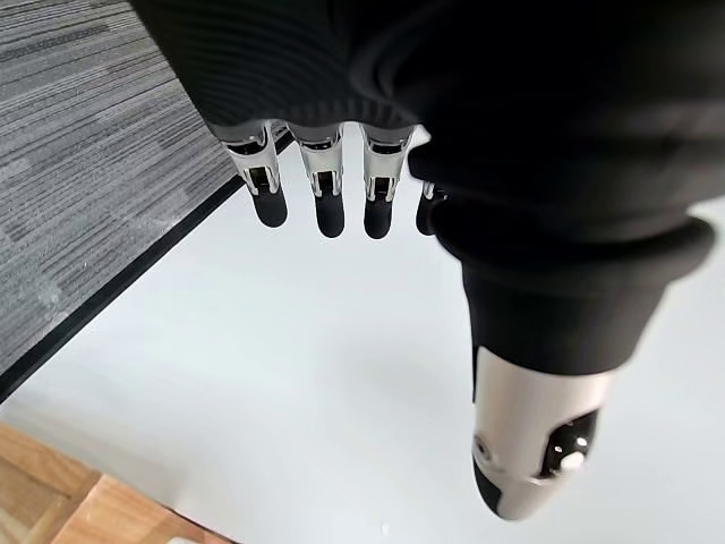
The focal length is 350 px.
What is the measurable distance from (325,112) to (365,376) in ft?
1.347

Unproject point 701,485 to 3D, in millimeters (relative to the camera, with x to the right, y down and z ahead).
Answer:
(341, 199, 361)

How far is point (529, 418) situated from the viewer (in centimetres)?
7.3

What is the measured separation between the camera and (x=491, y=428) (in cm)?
8.1

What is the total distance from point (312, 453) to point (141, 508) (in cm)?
17.4

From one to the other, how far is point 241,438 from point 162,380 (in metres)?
0.154

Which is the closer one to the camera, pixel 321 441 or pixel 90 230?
pixel 321 441

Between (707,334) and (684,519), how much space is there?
9.86 inches

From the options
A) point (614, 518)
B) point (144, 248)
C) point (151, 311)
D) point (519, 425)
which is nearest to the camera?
point (519, 425)

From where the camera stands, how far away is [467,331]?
0.494 meters

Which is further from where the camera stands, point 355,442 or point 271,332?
point 271,332

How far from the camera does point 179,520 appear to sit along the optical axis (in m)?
0.385

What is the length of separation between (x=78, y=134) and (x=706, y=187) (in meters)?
0.737

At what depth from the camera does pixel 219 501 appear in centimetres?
38.9

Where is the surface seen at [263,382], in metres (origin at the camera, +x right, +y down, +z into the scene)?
(-0.142, 0.120, 0.472)

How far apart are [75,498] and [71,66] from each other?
589 mm

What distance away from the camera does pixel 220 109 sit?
0.082 m

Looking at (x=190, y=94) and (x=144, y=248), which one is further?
(x=144, y=248)

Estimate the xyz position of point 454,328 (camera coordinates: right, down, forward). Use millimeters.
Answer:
(119, 50, 499)

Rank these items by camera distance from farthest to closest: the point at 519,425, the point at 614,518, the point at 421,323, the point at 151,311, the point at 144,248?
the point at 144,248 → the point at 151,311 → the point at 421,323 → the point at 614,518 → the point at 519,425

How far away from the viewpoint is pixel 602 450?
0.389 m

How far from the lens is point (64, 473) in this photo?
33.5 cm

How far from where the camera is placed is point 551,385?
0.068 metres
